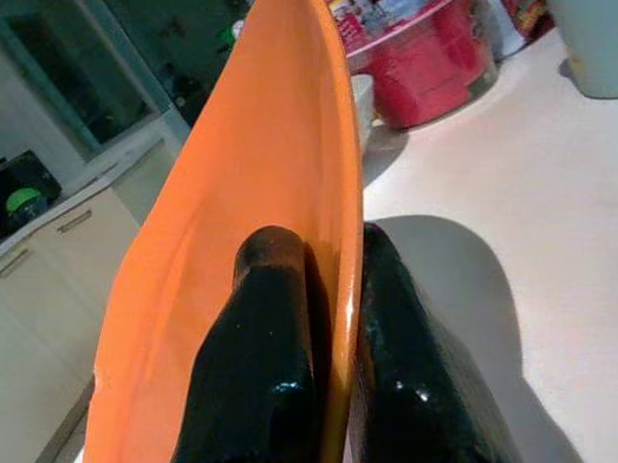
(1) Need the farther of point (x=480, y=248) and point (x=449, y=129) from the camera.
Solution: point (x=449, y=129)
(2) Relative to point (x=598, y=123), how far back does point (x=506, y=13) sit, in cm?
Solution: 14.6 cm
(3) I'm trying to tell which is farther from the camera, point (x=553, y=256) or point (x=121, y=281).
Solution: point (x=121, y=281)
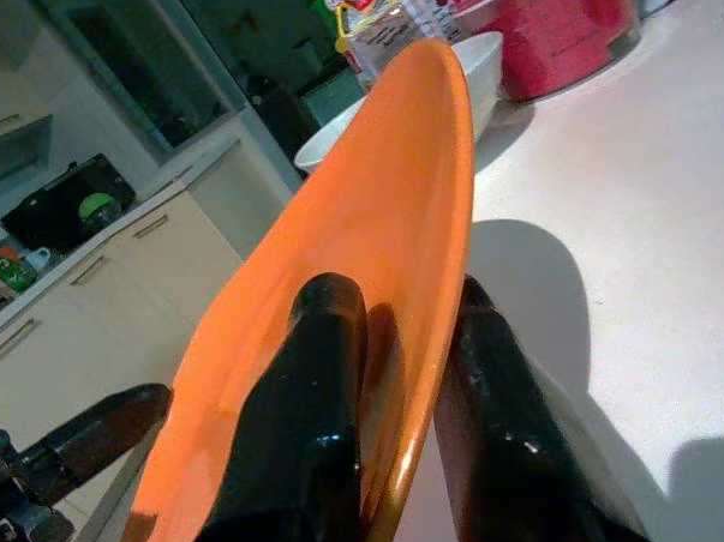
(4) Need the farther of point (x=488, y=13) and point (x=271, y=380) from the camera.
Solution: point (x=488, y=13)
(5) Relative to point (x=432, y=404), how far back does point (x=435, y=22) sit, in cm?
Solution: 34.4 cm
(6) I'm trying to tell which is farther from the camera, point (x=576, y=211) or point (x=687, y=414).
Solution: point (x=576, y=211)
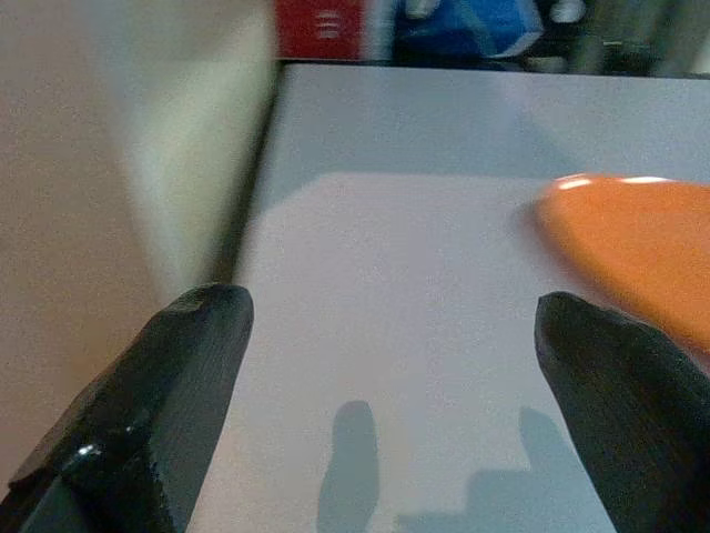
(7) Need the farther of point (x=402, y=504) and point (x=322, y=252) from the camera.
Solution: point (x=322, y=252)
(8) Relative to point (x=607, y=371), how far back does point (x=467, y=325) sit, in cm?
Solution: 18.8 cm
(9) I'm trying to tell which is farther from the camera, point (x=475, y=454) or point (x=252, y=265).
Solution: point (x=252, y=265)
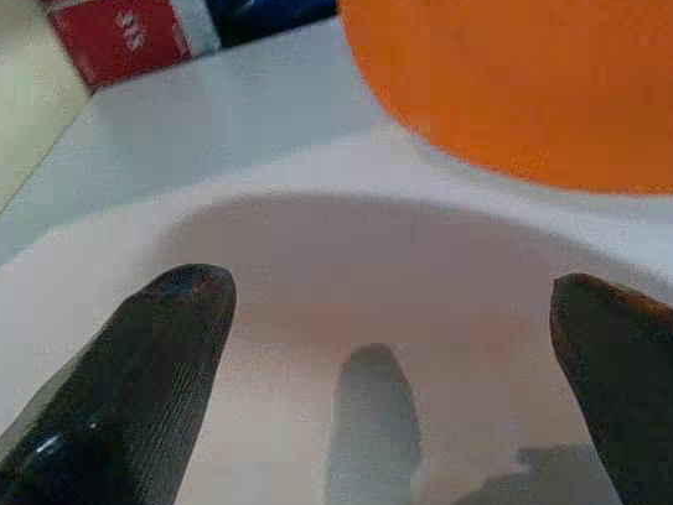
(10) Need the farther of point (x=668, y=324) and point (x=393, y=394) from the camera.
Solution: point (x=393, y=394)
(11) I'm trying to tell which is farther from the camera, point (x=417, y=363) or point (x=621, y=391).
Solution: point (x=417, y=363)
